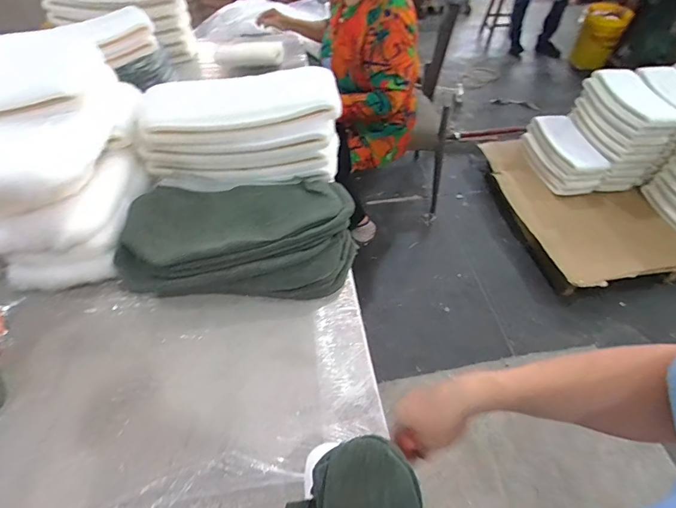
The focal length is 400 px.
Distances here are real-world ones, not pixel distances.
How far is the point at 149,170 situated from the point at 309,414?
71.5 cm

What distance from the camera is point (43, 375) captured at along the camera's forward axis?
744 millimetres

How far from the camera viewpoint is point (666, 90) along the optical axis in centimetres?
178.3

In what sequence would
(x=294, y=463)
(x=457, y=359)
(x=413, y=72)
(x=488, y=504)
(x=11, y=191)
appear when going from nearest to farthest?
1. (x=294, y=463)
2. (x=11, y=191)
3. (x=488, y=504)
4. (x=413, y=72)
5. (x=457, y=359)

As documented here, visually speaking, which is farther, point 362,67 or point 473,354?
point 473,354

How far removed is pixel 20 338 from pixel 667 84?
2586mm

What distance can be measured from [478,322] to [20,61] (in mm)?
1655

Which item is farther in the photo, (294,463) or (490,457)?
(490,457)

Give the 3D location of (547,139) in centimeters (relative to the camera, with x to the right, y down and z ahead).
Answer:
(106.0, -57.6, 200.1)

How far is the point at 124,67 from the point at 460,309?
4.913 feet

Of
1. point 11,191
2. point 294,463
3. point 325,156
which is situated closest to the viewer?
point 294,463

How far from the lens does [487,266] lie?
1.749m

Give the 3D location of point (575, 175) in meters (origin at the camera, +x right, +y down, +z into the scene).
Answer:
(1.106, -0.367, 1.845)

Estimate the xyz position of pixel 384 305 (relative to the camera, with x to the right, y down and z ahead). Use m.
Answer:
(0.195, 0.215, 1.664)

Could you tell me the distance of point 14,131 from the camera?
753 millimetres

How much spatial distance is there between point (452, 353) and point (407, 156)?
3.783ft

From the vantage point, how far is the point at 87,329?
802 millimetres

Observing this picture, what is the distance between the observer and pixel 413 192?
2150 millimetres

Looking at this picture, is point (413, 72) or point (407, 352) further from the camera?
point (407, 352)

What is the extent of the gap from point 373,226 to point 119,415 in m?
1.401

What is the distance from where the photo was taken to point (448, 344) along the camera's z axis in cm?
158.7

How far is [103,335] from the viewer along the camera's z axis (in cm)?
79.2

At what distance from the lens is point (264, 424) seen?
669 millimetres
